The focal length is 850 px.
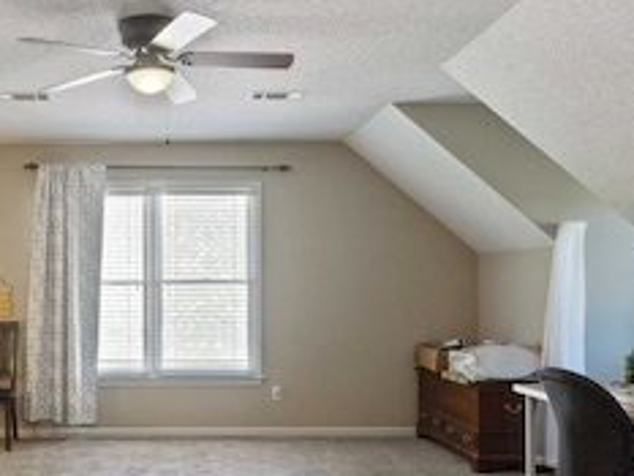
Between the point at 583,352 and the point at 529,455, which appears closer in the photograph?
the point at 529,455

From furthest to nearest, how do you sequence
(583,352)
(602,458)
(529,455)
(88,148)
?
(88,148) > (583,352) > (529,455) > (602,458)

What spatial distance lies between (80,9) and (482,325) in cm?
474

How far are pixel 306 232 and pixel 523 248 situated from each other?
1718 mm

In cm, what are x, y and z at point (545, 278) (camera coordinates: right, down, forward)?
(155, 31, 642)

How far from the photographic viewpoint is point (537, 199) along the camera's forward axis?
609 cm

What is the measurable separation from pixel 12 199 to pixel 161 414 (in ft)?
7.28

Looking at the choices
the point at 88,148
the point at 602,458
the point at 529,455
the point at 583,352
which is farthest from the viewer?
the point at 88,148

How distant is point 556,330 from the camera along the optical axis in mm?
5781

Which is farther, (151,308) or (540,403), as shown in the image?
(151,308)

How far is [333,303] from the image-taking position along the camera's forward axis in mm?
7335

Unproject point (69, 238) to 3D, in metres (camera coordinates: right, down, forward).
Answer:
(-2.05, 0.00, 6.77)

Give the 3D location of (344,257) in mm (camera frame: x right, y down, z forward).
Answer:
(185, 176, 7371)

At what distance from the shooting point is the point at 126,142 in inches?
275

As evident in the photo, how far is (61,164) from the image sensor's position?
22.5ft

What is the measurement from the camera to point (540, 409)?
6.05 metres

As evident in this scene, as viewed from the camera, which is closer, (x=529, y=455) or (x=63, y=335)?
(x=529, y=455)

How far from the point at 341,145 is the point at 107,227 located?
2101mm

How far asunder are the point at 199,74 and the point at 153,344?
2.87m

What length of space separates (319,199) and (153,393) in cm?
216

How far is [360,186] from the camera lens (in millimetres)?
7439

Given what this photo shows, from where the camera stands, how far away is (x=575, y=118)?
14.9ft

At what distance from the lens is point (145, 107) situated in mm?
5703
